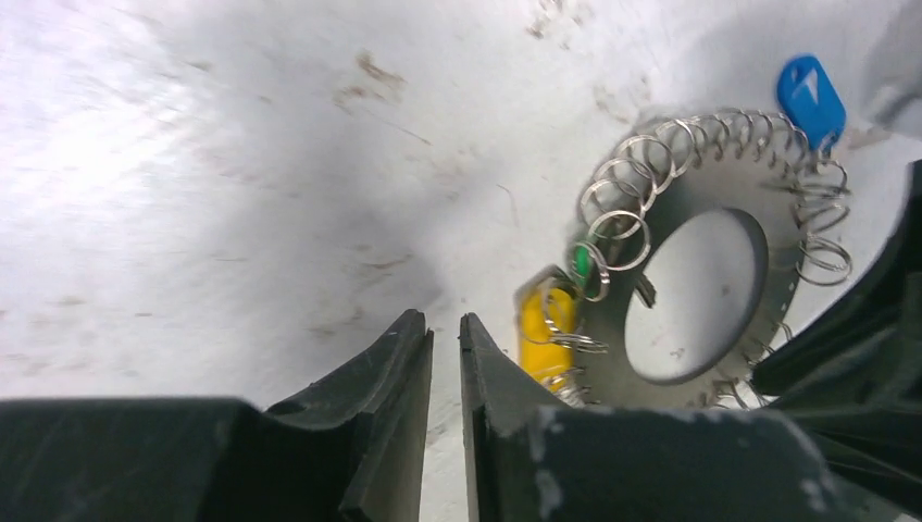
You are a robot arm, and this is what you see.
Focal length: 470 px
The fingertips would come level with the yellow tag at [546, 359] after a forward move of 0.4 in.
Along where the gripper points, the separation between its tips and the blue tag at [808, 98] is 4.0 in.
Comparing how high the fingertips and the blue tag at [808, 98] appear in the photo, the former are lower.
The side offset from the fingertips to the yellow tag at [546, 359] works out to 1.6 in right.
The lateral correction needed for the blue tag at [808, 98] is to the right.
